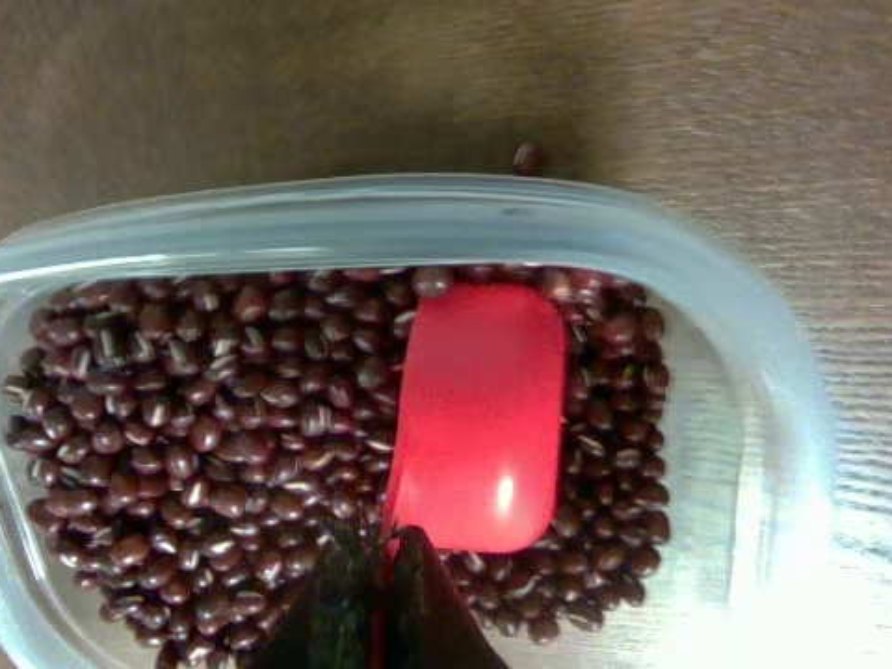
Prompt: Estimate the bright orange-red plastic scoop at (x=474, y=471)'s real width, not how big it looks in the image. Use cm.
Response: About 3.0 cm, judging by the image.

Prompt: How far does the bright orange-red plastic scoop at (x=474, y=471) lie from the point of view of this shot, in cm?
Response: The depth is 11.0 cm.

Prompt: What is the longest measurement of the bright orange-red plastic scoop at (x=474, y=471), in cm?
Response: 5.0 cm, roughly.

